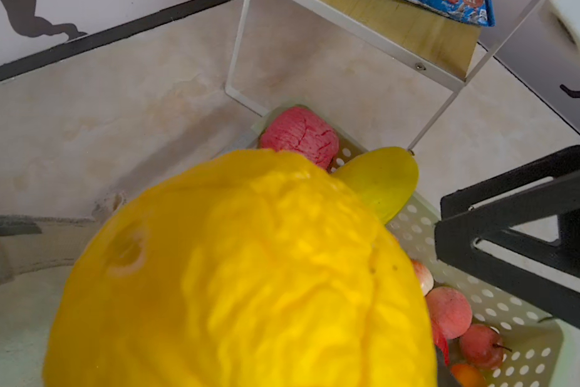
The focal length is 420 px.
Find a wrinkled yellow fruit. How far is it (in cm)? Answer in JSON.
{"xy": [241, 362], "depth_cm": 5.4}
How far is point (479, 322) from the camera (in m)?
0.384
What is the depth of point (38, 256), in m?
0.159
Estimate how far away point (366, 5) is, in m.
0.365
